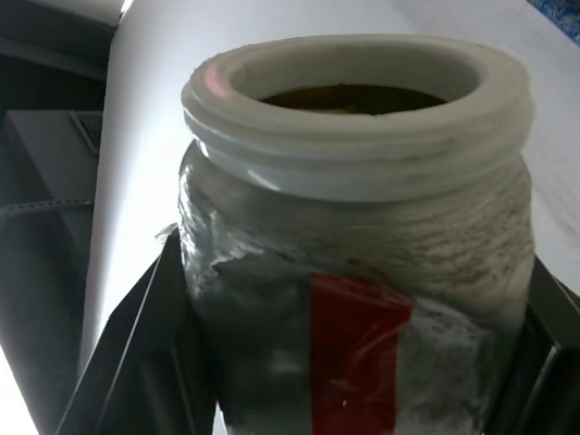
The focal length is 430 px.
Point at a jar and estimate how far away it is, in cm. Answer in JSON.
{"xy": [359, 248], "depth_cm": 5.5}
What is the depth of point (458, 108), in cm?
5.5
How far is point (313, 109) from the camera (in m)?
0.071
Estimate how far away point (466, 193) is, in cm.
5.5
